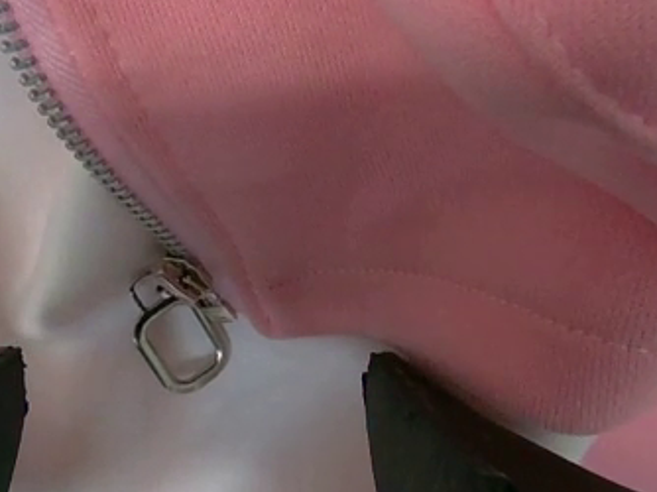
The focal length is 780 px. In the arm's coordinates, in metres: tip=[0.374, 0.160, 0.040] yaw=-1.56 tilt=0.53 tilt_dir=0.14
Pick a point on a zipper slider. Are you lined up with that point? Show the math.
Zipper slider: at (181, 323)
Where the gripper would land: (198, 342)
Error right in the picture ≈ -0.004 m
Error up in the picture ≈ 0.004 m
Picture right, in the arm's axes = (cos(yaw), sin(yaw)) = (cos(-1.56), sin(-1.56)) = (0.011, -1.000)
Picture up, in the arm's axes = (-sin(yaw), cos(yaw)) = (1.000, 0.011)
Move = error right × picture right + error up × picture up = -0.004 × (0.011, -1.000) + 0.004 × (1.000, 0.011) = (0.004, 0.004) m
Target = tip + move = (0.374, 0.160) + (0.004, 0.004) = (0.378, 0.164) m
Length of the move = √(0.004² + 0.004²) = 0.006 m
Lined up (within 0.02 m)? 0.006 < 0.02, so yes
